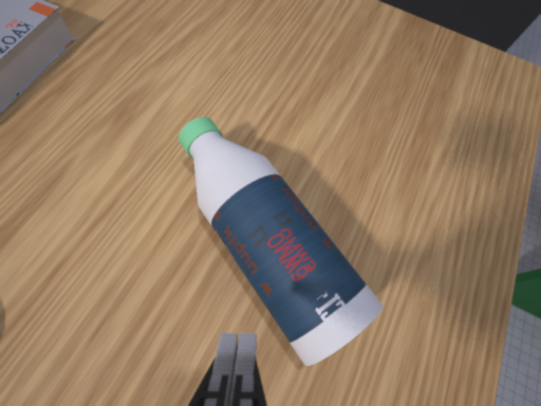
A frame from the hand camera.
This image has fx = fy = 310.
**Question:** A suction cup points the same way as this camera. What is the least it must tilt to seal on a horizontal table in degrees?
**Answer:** 24 deg

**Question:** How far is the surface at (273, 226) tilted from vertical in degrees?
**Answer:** 83 deg

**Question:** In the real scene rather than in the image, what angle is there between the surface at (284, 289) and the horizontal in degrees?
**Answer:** 38 deg

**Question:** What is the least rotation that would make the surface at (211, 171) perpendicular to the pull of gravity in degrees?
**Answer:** 38 deg

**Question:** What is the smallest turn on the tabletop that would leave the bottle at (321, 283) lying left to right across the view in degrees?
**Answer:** 54 deg

